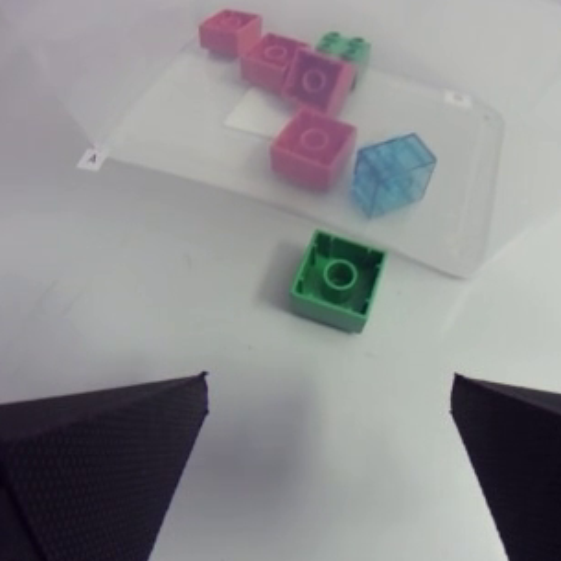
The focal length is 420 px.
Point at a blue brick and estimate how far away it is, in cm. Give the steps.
Location: (394, 162)
Endpoints: (354, 187), (434, 160)
Size in pixels = sqrt((434 - 354)^2 + (187 - 160)^2) = 84 px
Real size: about 4.0 cm
Depth = focal length * real size / size in pixels = 420 * 4.0 / 84 = 20.0 cm
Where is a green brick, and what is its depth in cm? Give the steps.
Location: (333, 291)
Endpoints: (299, 269), (374, 294)
Size in pixels = sqrt((374 - 299)^2 + (294 - 269)^2) = 79 px
Real size: about 3.3 cm
Depth = focal length * real size / size in pixels = 420 * 3.3 / 79 = 17.5 cm
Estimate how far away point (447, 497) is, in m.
0.150
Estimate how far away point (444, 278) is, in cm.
19.3
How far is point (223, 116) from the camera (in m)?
0.229
